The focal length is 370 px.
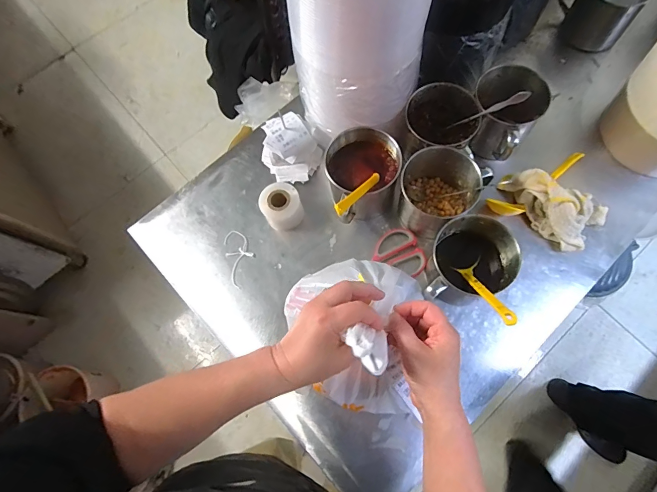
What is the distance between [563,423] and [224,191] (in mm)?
1247

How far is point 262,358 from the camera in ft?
1.23

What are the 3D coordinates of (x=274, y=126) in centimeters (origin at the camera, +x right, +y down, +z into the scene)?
(-8.2, -18.5, 58.4)

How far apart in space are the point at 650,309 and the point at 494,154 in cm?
112.5

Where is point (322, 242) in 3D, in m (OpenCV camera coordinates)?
(-0.009, -0.005, 0.612)

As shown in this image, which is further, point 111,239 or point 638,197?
point 111,239

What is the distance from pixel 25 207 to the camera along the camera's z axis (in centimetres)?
139.3

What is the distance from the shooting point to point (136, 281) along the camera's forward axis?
57.45 inches

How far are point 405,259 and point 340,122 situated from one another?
0.23 meters

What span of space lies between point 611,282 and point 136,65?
2021 mm

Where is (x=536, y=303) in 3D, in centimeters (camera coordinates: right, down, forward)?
(32.3, 9.0, 55.4)

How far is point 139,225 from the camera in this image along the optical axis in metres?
0.65

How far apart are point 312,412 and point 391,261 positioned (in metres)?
0.25

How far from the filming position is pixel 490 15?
0.52m

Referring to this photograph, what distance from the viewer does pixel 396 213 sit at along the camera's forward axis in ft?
2.04

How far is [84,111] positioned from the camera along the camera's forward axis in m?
1.66

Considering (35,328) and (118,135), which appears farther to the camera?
(118,135)

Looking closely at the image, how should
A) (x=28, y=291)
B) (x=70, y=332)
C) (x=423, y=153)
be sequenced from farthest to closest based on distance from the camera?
(x=70, y=332) > (x=28, y=291) > (x=423, y=153)

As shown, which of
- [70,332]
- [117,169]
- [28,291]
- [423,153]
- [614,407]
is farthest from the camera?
[117,169]

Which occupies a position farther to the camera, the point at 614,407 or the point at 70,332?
the point at 70,332

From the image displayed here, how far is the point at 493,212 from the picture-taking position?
58.6 centimetres

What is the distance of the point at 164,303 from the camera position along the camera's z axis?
1.45m

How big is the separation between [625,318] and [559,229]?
0.99 m
